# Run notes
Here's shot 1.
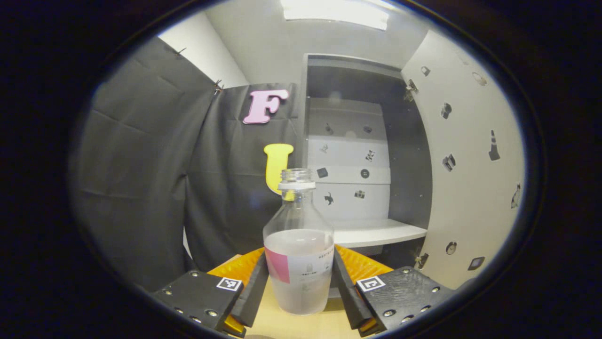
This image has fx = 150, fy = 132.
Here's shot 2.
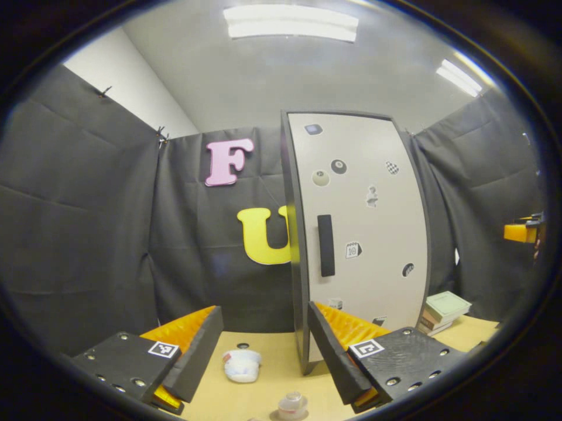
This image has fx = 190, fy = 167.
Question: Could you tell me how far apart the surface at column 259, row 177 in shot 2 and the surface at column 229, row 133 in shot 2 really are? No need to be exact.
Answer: 44 centimetres

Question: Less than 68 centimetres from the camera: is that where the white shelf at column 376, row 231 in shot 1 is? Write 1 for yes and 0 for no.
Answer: 1

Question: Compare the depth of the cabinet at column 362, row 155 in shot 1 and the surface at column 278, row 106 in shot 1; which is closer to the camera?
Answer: the cabinet at column 362, row 155 in shot 1

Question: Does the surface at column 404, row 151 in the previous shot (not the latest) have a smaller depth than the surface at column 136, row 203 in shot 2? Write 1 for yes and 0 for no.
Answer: 1

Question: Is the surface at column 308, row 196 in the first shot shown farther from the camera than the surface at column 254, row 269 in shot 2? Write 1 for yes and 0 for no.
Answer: 0

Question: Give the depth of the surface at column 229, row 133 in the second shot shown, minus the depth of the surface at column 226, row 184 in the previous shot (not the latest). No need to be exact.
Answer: 30 centimetres

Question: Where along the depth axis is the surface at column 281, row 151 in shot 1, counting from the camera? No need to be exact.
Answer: 85 centimetres

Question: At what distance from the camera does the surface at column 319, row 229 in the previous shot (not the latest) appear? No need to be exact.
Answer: 11 centimetres

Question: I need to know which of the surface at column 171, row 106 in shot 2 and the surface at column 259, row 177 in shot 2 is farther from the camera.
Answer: the surface at column 171, row 106 in shot 2

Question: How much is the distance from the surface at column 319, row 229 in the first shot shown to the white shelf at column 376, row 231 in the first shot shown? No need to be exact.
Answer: 38 centimetres

